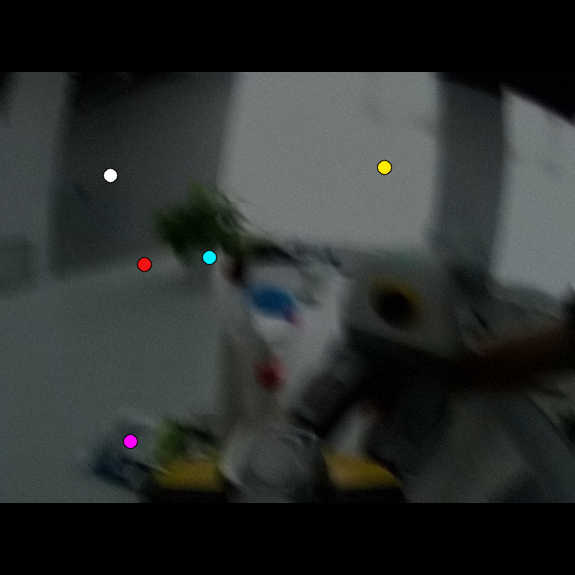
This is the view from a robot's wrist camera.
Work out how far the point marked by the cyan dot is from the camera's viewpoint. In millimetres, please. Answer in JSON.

{"value_mm": 1007}

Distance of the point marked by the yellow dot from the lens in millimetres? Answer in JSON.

{"value_mm": 2139}

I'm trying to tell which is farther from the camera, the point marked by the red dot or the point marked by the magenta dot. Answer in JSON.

{"value": "point marked by the red dot"}

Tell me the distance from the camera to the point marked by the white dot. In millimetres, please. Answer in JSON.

{"value_mm": 2429}

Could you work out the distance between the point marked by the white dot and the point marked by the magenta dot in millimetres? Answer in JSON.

{"value_mm": 2948}

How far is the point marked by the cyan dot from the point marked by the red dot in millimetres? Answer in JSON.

{"value_mm": 498}

